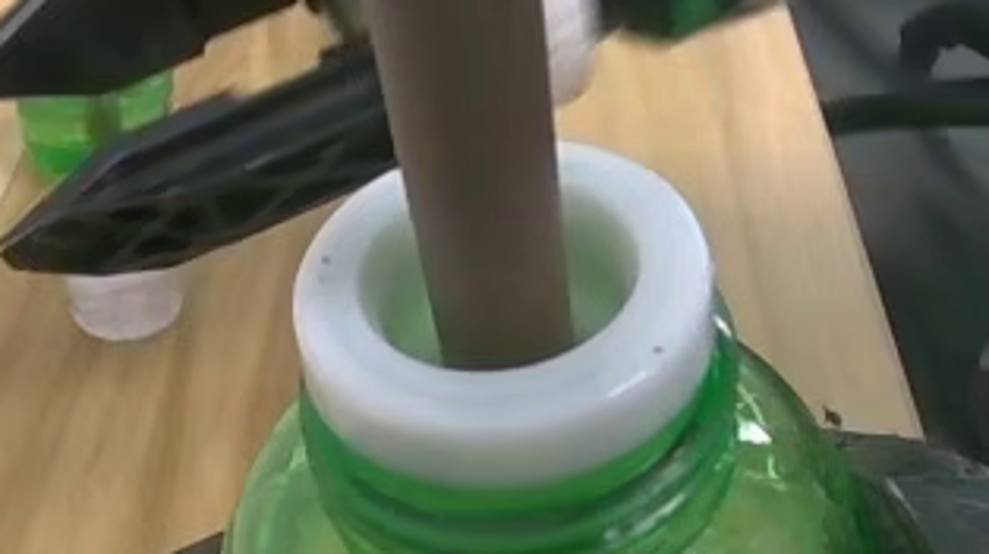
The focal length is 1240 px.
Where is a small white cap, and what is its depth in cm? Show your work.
Position in the image: (118, 306)
Edges: (72, 312), (179, 303)
Span in the image = √((179 − 72)² + (312 − 303)²) = 107 px
Physical span ≈ 2.8 cm
Depth = focal length × physical span / span in the image = 1240 × 2.8 / 107 = 32.4 cm
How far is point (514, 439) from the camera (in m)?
0.061
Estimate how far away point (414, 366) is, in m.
0.064
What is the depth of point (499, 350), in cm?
6.7
